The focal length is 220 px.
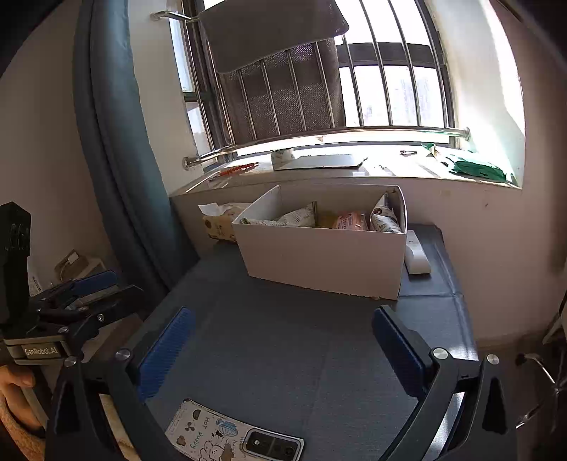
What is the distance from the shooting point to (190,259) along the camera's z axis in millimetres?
829

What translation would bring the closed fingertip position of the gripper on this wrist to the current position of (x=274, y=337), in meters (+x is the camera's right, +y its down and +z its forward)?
(-0.008, 0.099, 0.171)

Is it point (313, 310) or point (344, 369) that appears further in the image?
point (313, 310)

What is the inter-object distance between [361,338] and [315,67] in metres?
0.972

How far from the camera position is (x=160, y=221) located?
0.684 meters

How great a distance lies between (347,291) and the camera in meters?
0.339

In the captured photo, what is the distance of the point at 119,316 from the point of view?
111 millimetres

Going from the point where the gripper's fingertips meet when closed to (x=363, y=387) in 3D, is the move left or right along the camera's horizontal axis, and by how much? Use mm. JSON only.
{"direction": "right", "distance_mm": 99}

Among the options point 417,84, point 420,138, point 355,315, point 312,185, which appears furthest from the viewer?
point 420,138

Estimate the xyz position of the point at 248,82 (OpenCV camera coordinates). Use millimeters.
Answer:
(-147, -765, 815)

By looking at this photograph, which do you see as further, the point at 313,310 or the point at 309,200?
the point at 309,200

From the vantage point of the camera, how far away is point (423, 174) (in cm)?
44.0

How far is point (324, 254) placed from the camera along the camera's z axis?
0.319 m

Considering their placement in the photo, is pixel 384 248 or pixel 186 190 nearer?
pixel 384 248

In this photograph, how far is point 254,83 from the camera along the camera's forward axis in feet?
2.654

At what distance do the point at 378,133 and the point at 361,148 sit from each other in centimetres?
11.8

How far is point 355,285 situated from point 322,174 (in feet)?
1.114

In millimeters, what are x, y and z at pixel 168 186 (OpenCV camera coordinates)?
(-456, -239, 792)

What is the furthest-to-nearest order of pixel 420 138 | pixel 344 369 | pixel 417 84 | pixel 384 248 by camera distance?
pixel 420 138, pixel 417 84, pixel 384 248, pixel 344 369

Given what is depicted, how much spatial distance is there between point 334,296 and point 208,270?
11.38 inches

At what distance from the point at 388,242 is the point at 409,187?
0.288 metres

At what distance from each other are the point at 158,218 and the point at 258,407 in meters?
0.680

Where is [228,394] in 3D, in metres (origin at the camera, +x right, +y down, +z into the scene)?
(-0.066, 0.193, 0.228)

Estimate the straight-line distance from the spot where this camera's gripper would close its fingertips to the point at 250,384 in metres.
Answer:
0.184

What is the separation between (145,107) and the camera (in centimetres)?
60.2

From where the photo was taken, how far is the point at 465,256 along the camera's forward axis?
46.0cm

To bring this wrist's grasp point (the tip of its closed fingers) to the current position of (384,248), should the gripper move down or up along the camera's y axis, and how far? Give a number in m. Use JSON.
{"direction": "up", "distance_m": 0.033}
